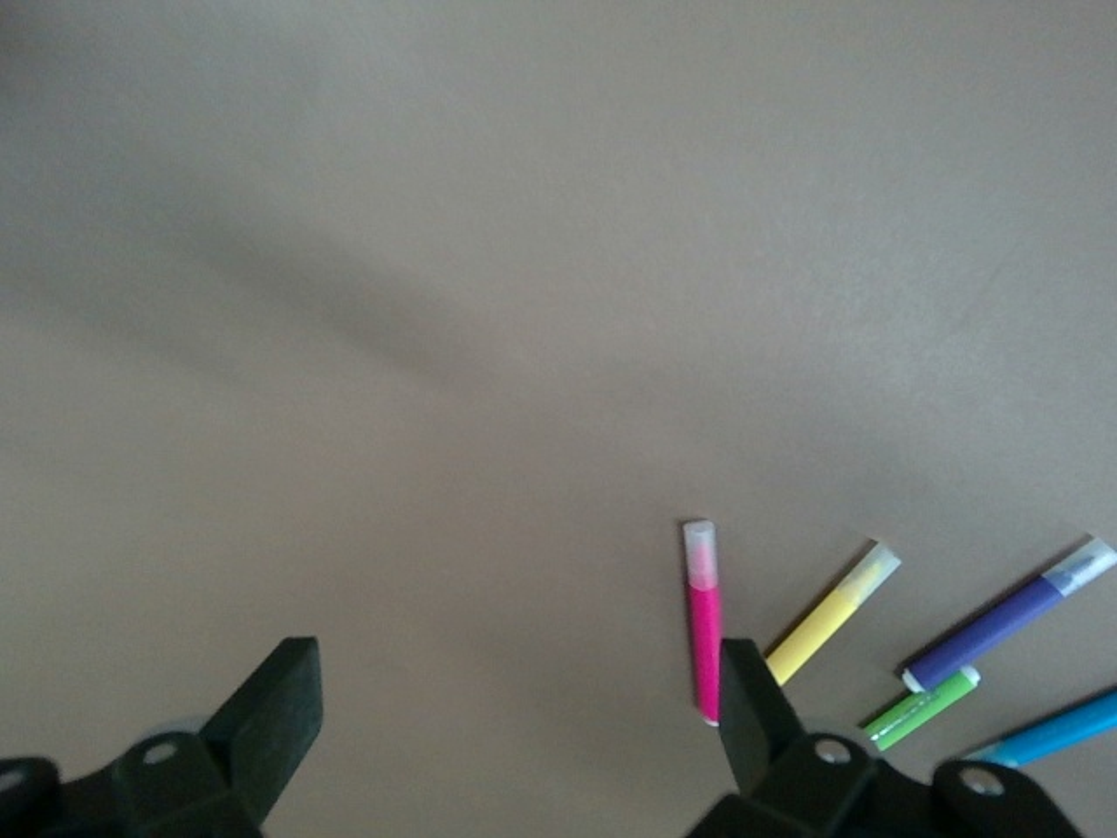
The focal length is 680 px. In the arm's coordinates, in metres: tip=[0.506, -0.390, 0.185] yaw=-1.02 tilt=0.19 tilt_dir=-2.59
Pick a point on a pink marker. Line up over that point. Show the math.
Pink marker: pixel (700, 542)
Spot straight below the gripper: (542, 443)
Offset right in the image ≈ 0.083 m
Offset up in the image ≈ -0.056 m
Image right, in the arm's axes = (cos(yaw), sin(yaw)) = (cos(-1.02), sin(-1.02)) = (0.523, -0.852)
Image up, in the arm's axes = (-sin(yaw), cos(yaw)) = (0.852, 0.523)
Move = offset right × image right + offset up × image up = 0.083 × (0.523, -0.852) + (-0.056) × (0.852, 0.523) = (-0.004, -0.100) m
Target = tip + move = (0.506, -0.390) + (-0.004, -0.100) = (0.502, -0.490) m
Length of the move = √((-0.004)² + (-0.100)²) = 0.100 m
Lined up to begin with (within 0.02 m)? 0.100 ≥ 0.02, so no
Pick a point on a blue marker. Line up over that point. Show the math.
Blue marker: pixel (1088, 716)
Spot straight below the gripper: (542, 443)
Offset right in the image ≈ 0.317 m
Offset up in the image ≈ -0.174 m
Image right, in the arm's axes = (cos(yaw), sin(yaw)) = (cos(-1.02), sin(-1.02)) = (0.523, -0.852)
Image up, in the arm's axes = (-sin(yaw), cos(yaw)) = (0.852, 0.523)
Move = offset right × image right + offset up × image up = 0.317 × (0.523, -0.852) + (-0.174) × (0.852, 0.523) = (0.018, -0.361) m
Target = tip + move = (0.506, -0.390) + (0.018, -0.361) = (0.524, -0.751) m
Length of the move = √(0.018² + (-0.361)²) = 0.361 m
Lined up to begin with (within 0.02 m)? 0.361 ≥ 0.02, so no
